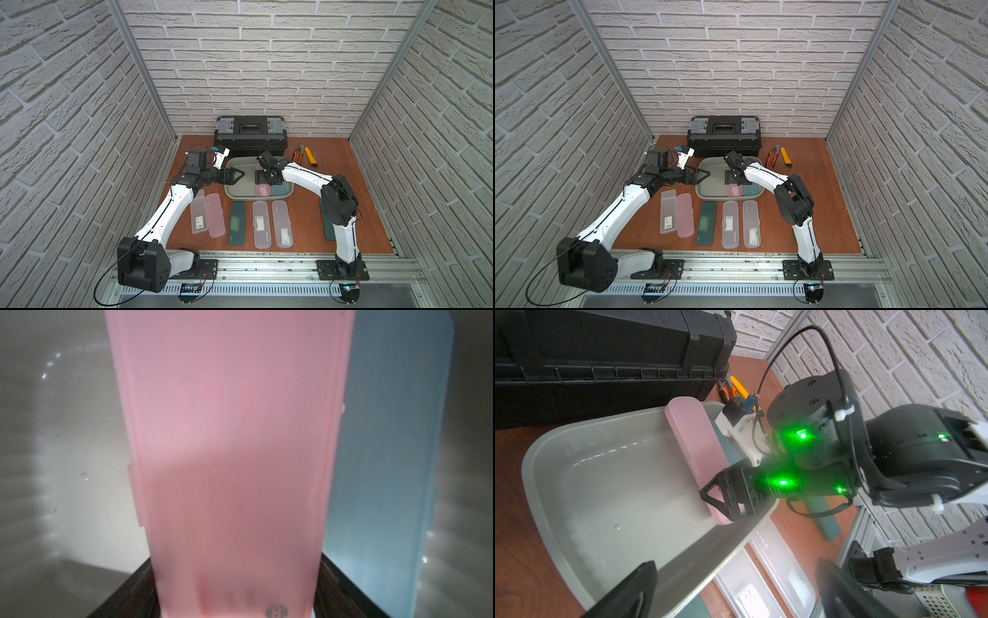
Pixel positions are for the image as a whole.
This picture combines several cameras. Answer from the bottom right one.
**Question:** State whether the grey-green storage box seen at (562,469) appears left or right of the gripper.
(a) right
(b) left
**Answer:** b

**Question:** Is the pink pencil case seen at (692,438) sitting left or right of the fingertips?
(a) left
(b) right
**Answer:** a

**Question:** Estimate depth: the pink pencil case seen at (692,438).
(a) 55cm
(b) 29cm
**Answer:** b

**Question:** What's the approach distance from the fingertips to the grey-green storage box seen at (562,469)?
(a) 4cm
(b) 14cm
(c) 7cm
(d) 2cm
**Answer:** b

